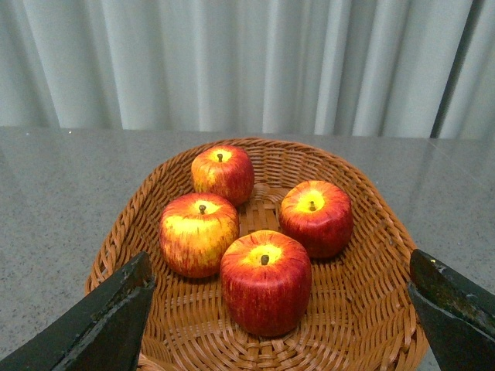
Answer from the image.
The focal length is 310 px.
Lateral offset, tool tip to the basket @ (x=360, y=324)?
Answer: 7.5 centimetres right
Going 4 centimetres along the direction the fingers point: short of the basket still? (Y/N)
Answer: Y
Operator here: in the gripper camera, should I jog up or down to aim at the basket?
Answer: down
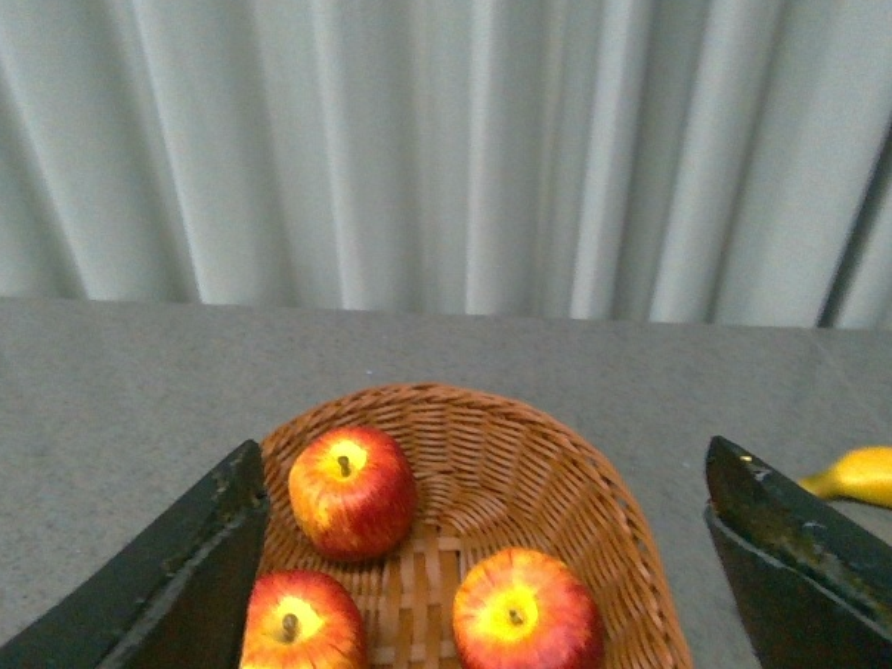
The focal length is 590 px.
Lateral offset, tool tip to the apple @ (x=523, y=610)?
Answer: 3.7 centimetres right
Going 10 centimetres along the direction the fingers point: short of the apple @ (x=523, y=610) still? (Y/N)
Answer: N
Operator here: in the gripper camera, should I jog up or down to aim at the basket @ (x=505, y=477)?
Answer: down
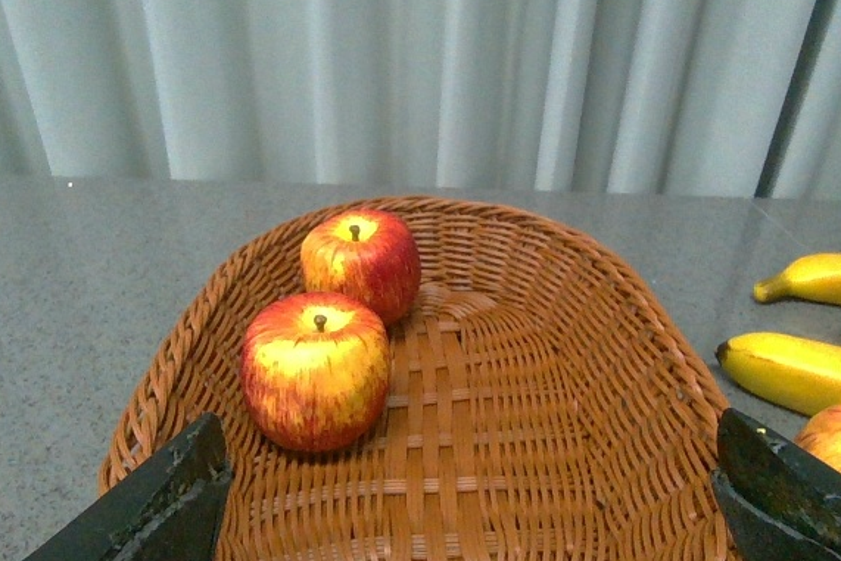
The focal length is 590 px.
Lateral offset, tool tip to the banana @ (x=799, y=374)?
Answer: 20.5 centimetres right
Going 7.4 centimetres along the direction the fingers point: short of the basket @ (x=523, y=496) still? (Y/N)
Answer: Y
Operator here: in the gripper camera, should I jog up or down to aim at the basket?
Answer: down
